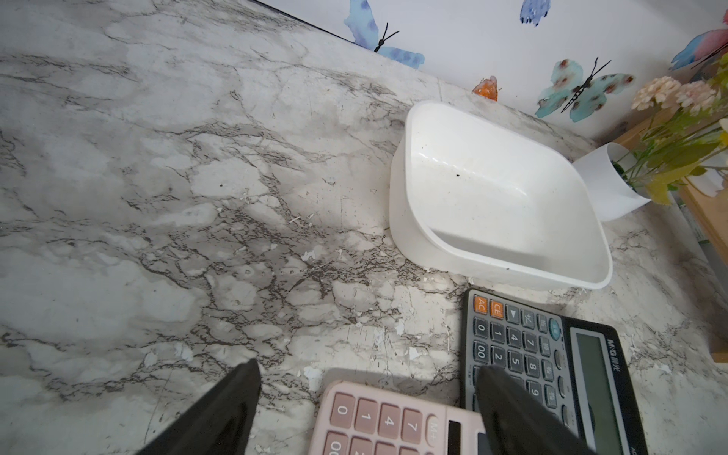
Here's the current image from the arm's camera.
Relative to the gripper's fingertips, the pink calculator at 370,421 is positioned 2 mm right, 109 mm down and 44 mm forward.
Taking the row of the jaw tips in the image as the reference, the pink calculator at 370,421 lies below it.
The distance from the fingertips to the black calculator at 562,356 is 258 mm.
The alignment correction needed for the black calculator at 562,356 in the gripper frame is 194 mm right and 129 mm down.
